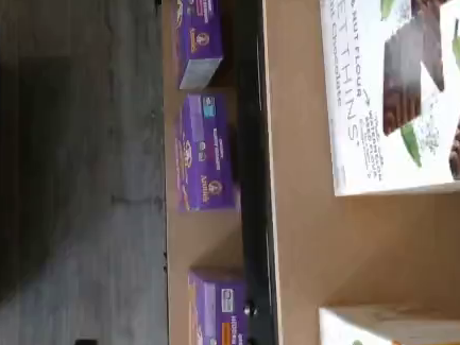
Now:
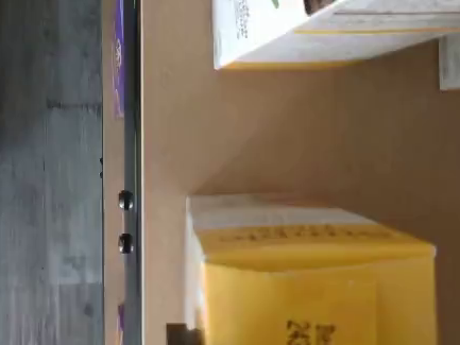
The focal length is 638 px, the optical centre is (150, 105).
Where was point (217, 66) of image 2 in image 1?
[338, 193]
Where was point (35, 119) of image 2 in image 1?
[100, 214]
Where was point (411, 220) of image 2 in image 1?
out of view
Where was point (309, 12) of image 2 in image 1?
[456, 178]
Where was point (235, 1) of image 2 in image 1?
[365, 148]
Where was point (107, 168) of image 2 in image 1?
[172, 263]
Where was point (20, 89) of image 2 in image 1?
[86, 186]
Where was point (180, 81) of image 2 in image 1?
[306, 206]
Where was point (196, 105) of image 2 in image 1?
[321, 227]
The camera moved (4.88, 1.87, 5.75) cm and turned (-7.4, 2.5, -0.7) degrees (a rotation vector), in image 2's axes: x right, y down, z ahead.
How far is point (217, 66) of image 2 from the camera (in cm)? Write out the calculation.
In image 1: (338, 193)
Lens distortion: small
Corrected for the turn = (338, 193) rotated by (7.4, -2.5, 0.7) degrees = (306, 112)
Disparity in x = 306 - 217 = 89 px
Pixels from centre = 306 - 150 = 156 px
Depth = (focal length * move right - pixels from centre * move ahead) / disparity = (638 * 4.88 - 156 * 5.75) / 89 = (3113.44 - 897) / 89 = 2216.44 / 89 = 24.9 cm
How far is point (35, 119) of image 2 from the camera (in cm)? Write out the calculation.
In image 1: (100, 214)
Lens distortion: small
Corrected for the turn = (100, 214) rotated by (7.4, -2.5, 0.7) degrees = (72, 130)
Disparity in x = 72 - 35 = 37 px
Pixels from centre = 72 - 150 = -78 px
Depth = (focal length * move right - pixels from centre * move ahead) / disparity = (638 * 4.88 - (-78) * 5.75) / 37 = (3113.44 - (-448.5)) / 37 = 3561.94 / 37 = 96.3 cm
